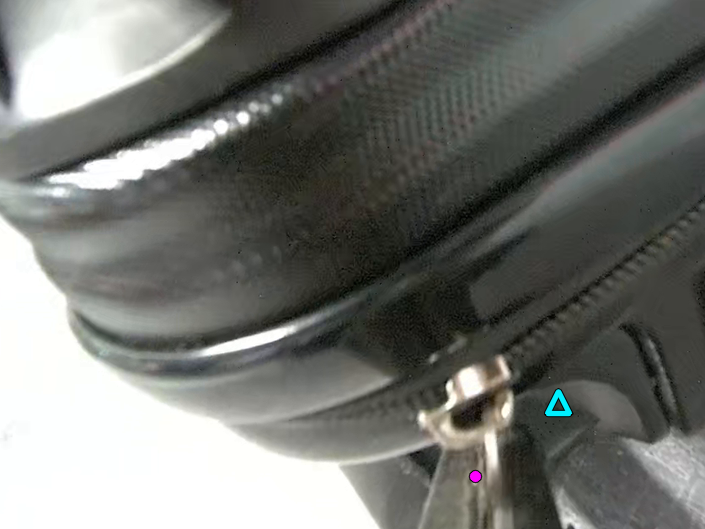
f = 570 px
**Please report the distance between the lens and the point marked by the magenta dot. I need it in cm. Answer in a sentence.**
The distance between the camera and the point marked by the magenta dot comes out to 9 cm.

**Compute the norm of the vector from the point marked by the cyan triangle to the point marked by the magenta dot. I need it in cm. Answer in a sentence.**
Going straight from the point marked by the cyan triangle to the point marked by the magenta dot covers 3 cm.

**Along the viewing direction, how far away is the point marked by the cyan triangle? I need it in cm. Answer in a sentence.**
The point marked by the cyan triangle has a depth from the camera of 10 cm.

